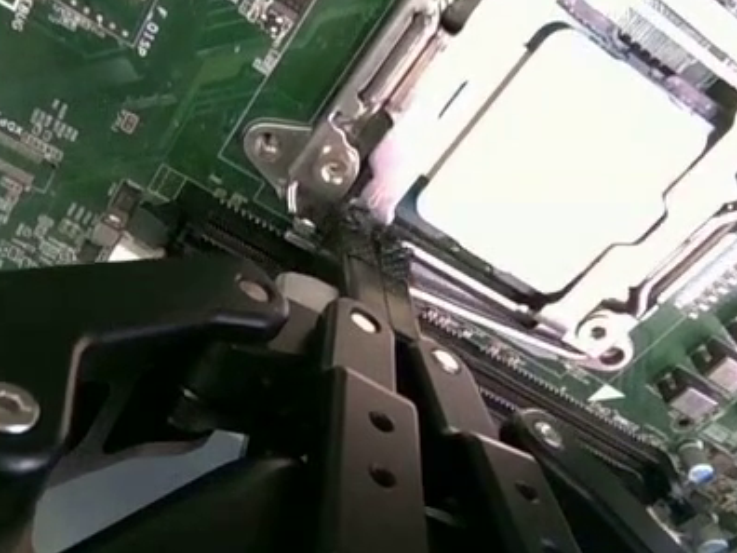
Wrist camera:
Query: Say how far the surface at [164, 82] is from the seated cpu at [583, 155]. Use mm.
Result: 79 millimetres.
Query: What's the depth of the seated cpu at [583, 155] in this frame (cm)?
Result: 14.1 centimetres.
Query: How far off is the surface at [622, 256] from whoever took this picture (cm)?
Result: 15.6 centimetres.
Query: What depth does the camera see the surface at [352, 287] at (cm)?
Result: 13.2 centimetres.
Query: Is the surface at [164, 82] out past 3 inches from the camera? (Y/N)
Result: Y.
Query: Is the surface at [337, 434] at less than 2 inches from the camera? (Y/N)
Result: N.
